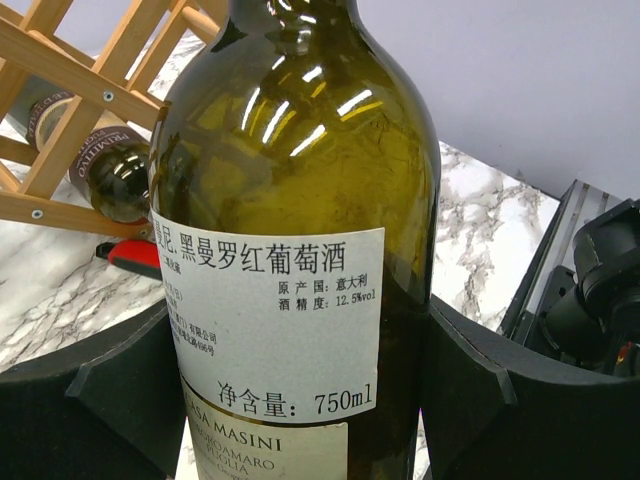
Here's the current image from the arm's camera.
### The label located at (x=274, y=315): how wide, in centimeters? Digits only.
5.1

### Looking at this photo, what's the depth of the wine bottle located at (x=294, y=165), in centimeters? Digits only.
7.2

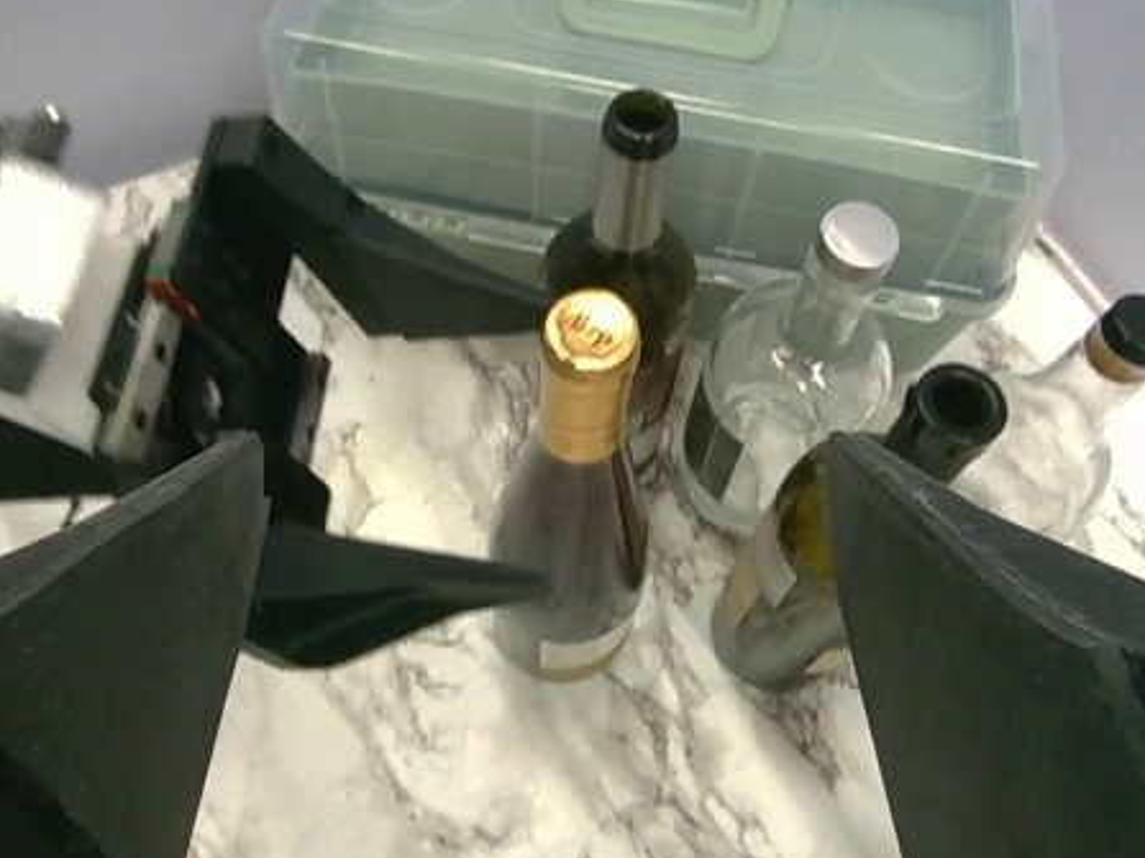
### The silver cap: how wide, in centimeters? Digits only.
3.3

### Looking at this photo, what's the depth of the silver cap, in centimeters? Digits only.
41.2

